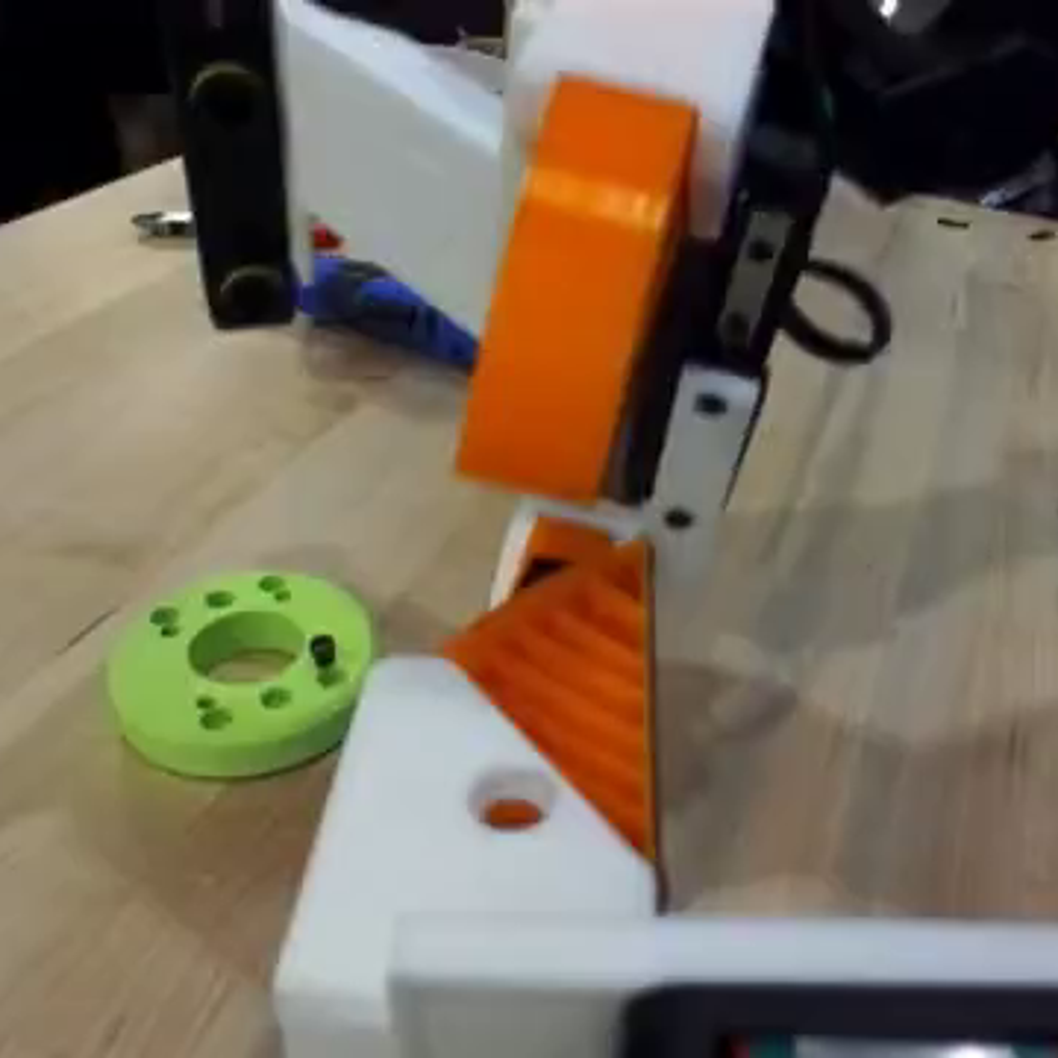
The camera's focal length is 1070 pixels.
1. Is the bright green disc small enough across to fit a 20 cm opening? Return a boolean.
true
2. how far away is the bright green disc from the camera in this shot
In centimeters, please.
34.9
